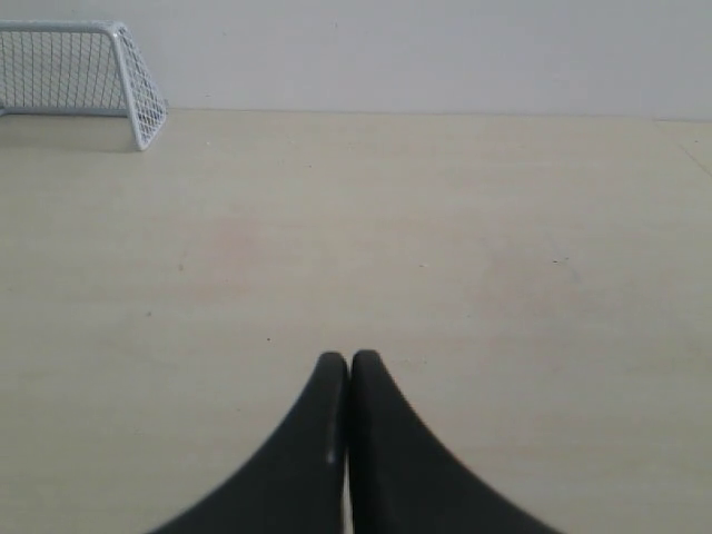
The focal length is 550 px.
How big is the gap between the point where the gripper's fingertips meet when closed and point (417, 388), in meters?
0.22

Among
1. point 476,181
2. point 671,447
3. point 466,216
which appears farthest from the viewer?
point 476,181

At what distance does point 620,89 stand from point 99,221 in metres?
0.56

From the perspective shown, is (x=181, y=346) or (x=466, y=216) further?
(x=466, y=216)

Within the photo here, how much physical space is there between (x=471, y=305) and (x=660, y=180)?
0.29 metres

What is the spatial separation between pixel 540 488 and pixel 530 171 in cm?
34.5

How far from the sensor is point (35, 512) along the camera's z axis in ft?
0.87

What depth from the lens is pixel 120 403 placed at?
319mm

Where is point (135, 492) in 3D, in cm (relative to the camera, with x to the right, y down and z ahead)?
(-10.9, 12.3, 27.6)

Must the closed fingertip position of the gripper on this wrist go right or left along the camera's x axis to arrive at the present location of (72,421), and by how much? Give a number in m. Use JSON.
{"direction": "left", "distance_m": 0.156}

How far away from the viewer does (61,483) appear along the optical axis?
27.9 centimetres

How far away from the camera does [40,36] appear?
1.858 feet

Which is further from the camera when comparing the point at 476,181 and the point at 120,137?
the point at 120,137

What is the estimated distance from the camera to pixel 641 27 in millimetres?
580

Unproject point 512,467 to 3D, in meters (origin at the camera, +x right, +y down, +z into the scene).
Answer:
(0.083, 0.118, 0.291)

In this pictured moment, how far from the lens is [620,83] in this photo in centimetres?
62.4

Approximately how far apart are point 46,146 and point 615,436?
574mm

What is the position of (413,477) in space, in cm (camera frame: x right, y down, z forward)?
(0.8, 3.0, 7.1)

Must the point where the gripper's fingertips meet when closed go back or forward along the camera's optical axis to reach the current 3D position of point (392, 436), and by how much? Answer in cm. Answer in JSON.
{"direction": "back", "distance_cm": 3.8}

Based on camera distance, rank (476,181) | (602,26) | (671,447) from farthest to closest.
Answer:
(602,26)
(476,181)
(671,447)

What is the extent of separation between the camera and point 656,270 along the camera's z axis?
0.43 meters

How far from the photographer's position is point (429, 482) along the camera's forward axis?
0.230 ft

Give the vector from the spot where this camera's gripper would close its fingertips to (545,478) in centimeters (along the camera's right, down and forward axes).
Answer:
(9.9, 8.9, 16.6)

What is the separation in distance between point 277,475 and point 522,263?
389mm

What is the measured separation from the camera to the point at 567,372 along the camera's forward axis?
13.56 inches

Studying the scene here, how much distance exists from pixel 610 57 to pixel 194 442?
0.57 m

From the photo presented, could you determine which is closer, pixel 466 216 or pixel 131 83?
pixel 466 216
